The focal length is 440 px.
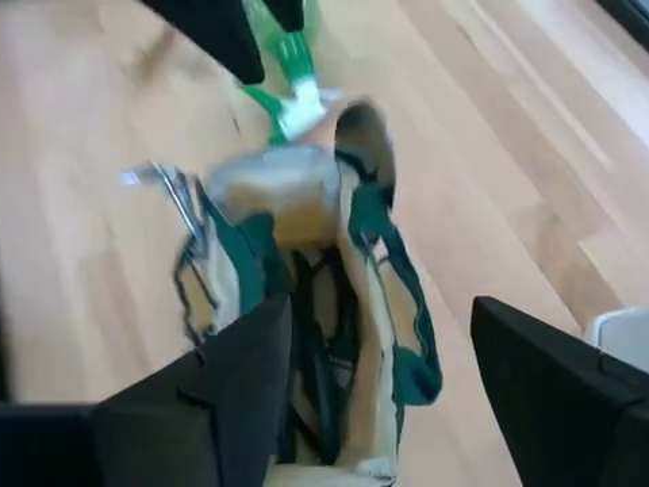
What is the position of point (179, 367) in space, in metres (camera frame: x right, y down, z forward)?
(-0.022, 0.019, 0.069)

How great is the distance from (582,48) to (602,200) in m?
0.21

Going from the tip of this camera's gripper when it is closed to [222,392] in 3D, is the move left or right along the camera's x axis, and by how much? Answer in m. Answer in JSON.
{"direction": "left", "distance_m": 0.030}

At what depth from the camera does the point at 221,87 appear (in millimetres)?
457

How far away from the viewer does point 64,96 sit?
17.70 inches

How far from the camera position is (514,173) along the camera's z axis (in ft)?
1.37

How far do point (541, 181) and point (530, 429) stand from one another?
0.39 m

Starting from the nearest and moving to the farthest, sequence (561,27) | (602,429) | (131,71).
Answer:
(602,429)
(131,71)
(561,27)

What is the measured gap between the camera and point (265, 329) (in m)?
0.08

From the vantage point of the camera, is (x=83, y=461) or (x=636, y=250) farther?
(x=636, y=250)

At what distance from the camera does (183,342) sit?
34.7 cm

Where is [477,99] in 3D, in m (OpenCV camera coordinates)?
(0.164, -0.153, 0.457)

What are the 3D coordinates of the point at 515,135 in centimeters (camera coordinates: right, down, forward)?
(19.6, -11.0, 43.7)

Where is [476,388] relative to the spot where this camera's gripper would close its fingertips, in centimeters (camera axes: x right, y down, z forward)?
(10.2, 9.4, 22.4)

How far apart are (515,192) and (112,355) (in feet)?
1.23

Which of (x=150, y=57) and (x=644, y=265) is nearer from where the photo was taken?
(x=644, y=265)

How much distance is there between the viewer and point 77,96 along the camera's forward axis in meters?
0.45

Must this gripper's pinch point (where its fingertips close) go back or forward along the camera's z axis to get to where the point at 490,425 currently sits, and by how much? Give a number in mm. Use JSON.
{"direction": "forward", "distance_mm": 213}

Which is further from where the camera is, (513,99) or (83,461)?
(513,99)

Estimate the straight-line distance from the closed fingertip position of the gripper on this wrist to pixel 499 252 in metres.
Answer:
0.31

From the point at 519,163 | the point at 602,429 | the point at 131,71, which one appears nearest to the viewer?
the point at 602,429

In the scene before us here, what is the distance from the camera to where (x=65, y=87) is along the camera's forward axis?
45.5 cm

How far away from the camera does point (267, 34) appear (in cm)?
43.5

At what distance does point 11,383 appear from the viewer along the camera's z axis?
0.34m

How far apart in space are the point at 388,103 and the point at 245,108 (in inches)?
5.79

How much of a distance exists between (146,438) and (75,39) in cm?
55.9

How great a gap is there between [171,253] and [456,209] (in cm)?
25.6
